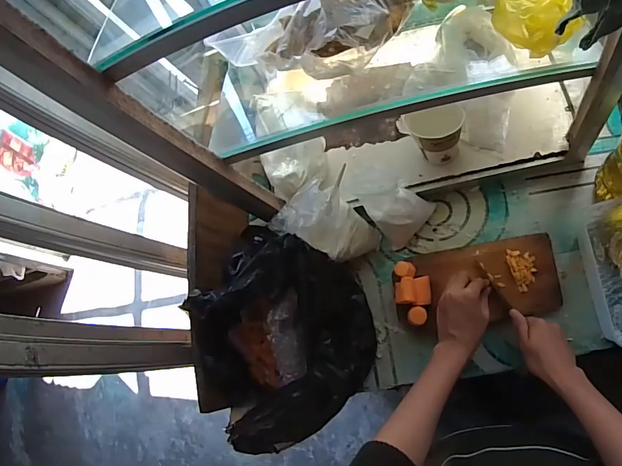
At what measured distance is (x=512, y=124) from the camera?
579 mm

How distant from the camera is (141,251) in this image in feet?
1.75

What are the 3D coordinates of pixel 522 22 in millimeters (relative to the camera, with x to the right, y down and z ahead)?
(209, -224, 374)

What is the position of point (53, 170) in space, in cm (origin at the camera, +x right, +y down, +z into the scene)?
(-149.1, -33.1, 212.7)

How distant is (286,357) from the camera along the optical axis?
0.52 m

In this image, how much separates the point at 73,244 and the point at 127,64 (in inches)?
10.24

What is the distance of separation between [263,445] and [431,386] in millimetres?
225

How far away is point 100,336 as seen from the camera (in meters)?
0.44

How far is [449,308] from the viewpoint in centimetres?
50.7

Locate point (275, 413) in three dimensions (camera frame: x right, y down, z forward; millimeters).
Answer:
(-49, 209, 478)

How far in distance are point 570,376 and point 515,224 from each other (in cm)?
24.0

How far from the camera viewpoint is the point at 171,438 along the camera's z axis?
1570 millimetres

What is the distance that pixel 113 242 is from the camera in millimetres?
487

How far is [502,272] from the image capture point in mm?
553

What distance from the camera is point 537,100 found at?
0.57m
